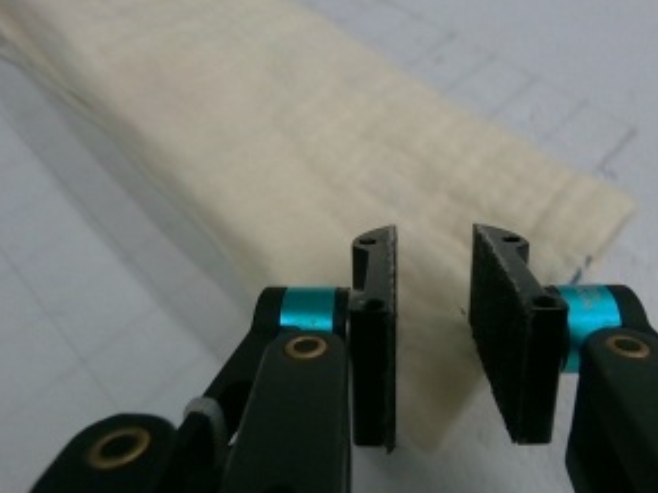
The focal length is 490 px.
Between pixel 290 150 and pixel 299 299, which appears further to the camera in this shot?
pixel 290 150

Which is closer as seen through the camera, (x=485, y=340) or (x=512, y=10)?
(x=485, y=340)

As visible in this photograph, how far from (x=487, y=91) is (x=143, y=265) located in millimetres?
125

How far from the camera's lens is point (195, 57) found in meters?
0.190

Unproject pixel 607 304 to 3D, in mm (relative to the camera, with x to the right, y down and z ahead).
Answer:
(44, 9, 73)

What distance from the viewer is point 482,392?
110 mm

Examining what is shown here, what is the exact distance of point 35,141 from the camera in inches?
6.79

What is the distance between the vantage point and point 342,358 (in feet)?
0.219

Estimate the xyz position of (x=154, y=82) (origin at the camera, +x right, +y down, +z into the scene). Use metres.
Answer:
(-0.061, -0.058, 0.182)

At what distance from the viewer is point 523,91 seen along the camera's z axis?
0.550ft

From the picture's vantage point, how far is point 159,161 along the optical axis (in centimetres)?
16.0

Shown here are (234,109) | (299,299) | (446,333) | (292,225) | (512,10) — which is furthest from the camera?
(512,10)

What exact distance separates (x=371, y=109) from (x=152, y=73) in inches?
3.21

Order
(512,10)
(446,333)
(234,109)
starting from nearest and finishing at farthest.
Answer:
(446,333) < (234,109) < (512,10)

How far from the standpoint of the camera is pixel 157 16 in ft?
0.681

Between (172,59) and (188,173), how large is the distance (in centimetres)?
6.0

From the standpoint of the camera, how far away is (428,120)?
0.163 meters

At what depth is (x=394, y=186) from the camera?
148 millimetres

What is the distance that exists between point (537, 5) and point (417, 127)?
3.58 inches

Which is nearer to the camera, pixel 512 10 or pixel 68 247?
pixel 68 247

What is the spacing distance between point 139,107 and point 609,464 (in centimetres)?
17.1

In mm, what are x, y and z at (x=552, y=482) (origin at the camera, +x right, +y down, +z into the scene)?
(47, 50, 98)

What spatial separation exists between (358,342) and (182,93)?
0.446ft
